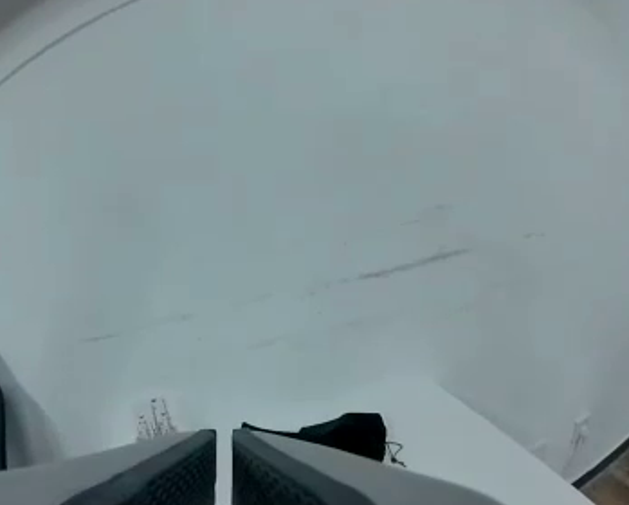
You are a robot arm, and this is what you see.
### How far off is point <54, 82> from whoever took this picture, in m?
0.580

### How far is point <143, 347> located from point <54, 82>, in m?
0.950

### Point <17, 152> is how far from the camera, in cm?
53.7

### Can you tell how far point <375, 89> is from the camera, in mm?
718

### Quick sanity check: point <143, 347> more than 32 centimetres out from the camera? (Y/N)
Y

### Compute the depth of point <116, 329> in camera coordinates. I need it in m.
0.558

